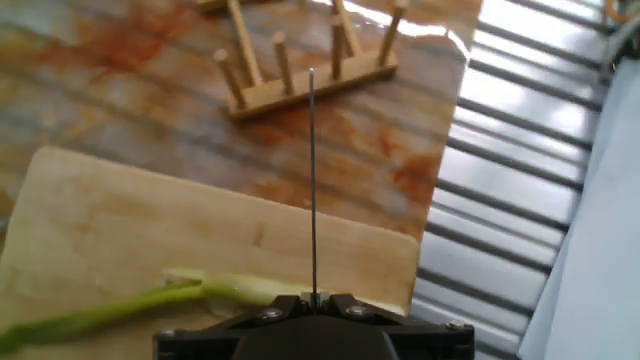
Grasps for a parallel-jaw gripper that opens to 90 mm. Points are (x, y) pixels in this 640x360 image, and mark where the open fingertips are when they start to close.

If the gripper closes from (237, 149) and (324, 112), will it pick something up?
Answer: No

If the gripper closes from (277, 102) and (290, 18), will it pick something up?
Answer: Yes

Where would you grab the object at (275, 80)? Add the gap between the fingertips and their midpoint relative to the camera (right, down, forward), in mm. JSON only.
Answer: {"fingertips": [[217, 94], [303, 50]], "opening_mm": 77, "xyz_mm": [-49, -82, 360]}

